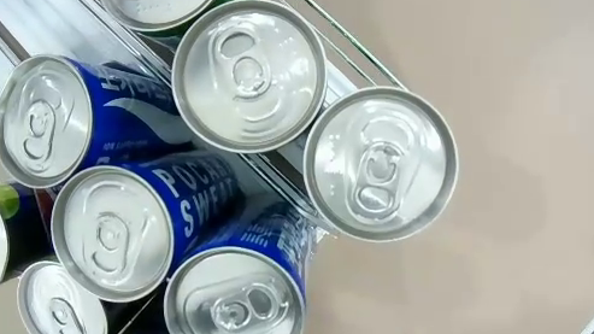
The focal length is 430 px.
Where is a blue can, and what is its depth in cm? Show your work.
Position in the image: (235, 298)
Endpoints: (172, 277), (305, 295)
Span in pixels = √((305 - 172)² + (295 - 277)²) = 134 px
Real span ≈ 4.8 cm
Depth = focal length × real span / span in pixels = 430 × 4.8 / 134 = 15.4 cm
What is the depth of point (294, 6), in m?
0.260
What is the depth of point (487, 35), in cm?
25.2
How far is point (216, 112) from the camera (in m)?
0.141
